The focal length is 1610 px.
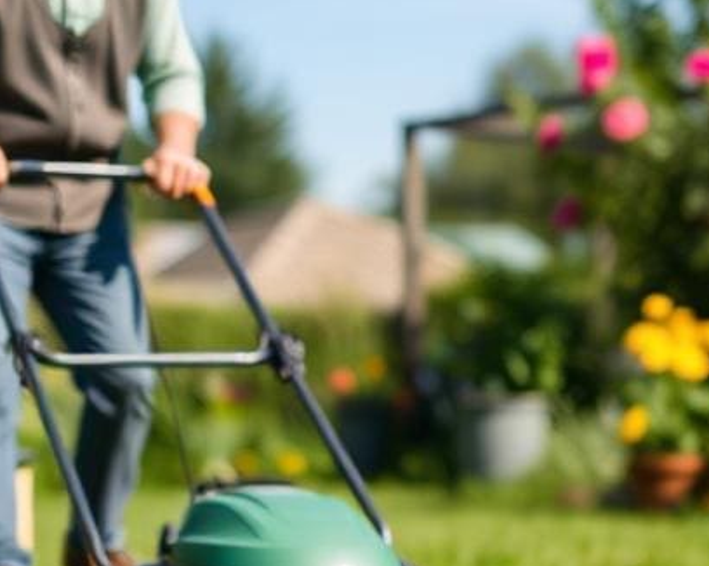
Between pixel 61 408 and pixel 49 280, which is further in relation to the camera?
pixel 61 408

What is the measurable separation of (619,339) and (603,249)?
112 inches

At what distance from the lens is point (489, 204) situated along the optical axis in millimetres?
53341

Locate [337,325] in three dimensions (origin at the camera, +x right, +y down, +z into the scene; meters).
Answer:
(-0.15, 0.39, 14.84)

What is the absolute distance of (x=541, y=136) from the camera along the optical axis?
740cm

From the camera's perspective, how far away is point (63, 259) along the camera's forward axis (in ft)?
12.9

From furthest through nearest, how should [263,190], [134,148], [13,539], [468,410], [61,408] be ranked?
[263,190] → [134,148] → [61,408] → [468,410] → [13,539]

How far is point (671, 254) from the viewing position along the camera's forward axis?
7264 mm

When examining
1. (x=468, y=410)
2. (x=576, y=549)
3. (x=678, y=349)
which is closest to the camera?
(x=576, y=549)

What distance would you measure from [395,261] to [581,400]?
84.4 feet

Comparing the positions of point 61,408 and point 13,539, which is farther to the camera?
point 61,408

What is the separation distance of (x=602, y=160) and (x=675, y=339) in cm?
110

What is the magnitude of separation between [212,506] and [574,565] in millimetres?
1859

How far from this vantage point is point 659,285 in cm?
731

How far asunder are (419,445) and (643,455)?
11.2 feet

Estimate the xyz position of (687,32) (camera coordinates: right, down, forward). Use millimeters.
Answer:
(1889, -1428, 9063)

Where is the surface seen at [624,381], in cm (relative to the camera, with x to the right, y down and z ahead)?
(123, 45, 730)

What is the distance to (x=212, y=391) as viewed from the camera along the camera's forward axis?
39.1ft

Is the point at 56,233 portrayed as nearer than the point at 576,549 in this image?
Yes

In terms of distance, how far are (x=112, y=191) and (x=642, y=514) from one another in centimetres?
333

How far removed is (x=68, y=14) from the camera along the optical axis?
3.82m

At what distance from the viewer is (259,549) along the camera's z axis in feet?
9.18

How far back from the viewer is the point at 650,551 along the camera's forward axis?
4.97 m
